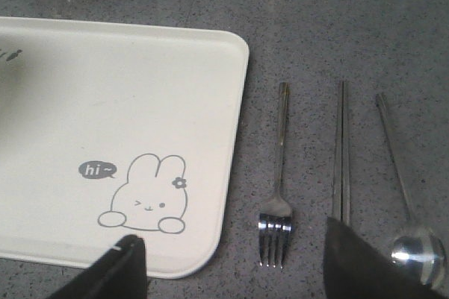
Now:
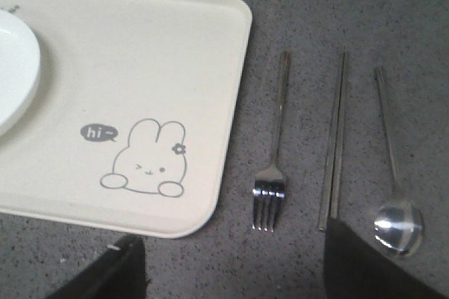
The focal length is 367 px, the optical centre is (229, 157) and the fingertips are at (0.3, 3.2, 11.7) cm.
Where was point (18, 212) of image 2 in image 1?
[12, 255]
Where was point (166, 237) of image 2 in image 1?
[167, 277]
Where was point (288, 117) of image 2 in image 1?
[291, 146]
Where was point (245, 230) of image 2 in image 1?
[252, 267]
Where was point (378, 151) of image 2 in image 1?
[387, 178]
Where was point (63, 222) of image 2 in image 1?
[58, 265]
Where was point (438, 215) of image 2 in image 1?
out of view
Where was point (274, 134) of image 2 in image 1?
[276, 163]
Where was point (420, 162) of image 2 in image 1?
[433, 188]
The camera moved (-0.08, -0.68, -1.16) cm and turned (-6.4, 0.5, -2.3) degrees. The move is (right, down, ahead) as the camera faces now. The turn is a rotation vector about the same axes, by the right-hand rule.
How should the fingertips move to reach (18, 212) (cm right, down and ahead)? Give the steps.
Match in image 1: (12, 255)
Lens distortion: small
Without the rotation = (12, 255) rotated by (6.4, -0.5, 2.3) degrees = (10, 204)
Parallax in x = 10 - 18 = -8 px, too small to triangulate
Depth by eye ≈ 27.5 cm
Right of the camera ≈ -15.7 cm
Down from the camera ≈ 4.0 cm
From the fingertips = (right, down, depth) - fingertips = (-15.7, 4.0, 27.5) - (0.3, 3.2, 11.7) = (-16.0, 0.8, 15.8) cm
Between the fingers? no
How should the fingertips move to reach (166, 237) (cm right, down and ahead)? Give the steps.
Match in image 1: (167, 277)
Lens distortion: small
Without the rotation = (167, 277) rotated by (6.4, -0.5, 2.3) degrees = (162, 231)
Parallax in y = 231 - 237 = -6 px, too small to triangulate
Depth by eye ≈ 26.7 cm
Right of the camera = (x - centre x) · depth / focal length = (166 - 229) · 26.7 / 367 = -4.6 cm
Down from the camera = (y - centre y) · depth / focal length = (237 - 157) · 26.7 / 367 = 5.8 cm
From the fingertips = (right, down, depth) - fingertips = (-4.6, 5.8, 26.7) - (0.3, 3.2, 11.7) = (-4.9, 2.6, 15.0) cm
Between the fingers? no
